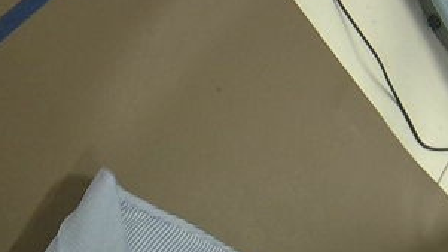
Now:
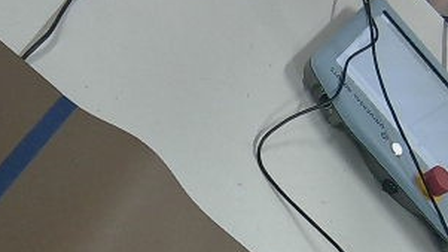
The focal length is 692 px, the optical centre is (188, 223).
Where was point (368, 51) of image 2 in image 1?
out of view
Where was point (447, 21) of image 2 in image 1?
out of view
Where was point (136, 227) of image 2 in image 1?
out of view
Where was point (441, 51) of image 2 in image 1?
out of view
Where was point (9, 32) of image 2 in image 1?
out of view
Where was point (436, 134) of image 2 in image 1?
out of view
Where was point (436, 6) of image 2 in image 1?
out of view
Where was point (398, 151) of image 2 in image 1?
out of view
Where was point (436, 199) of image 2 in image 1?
out of view
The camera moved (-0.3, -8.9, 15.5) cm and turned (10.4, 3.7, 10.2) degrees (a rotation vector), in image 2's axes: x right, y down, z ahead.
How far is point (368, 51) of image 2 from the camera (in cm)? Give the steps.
Same point in image 1: out of view, so can't triangulate
Depth ≈ 74.0 cm
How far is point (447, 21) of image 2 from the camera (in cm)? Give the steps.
Same point in image 1: out of view, so can't triangulate
Depth ≈ 98.0 cm
